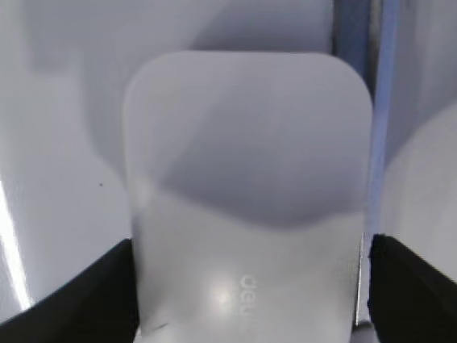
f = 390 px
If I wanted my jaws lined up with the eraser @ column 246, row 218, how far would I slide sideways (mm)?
left by 3 mm
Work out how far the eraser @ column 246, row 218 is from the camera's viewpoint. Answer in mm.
100 mm
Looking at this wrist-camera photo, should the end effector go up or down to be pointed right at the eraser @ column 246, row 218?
up
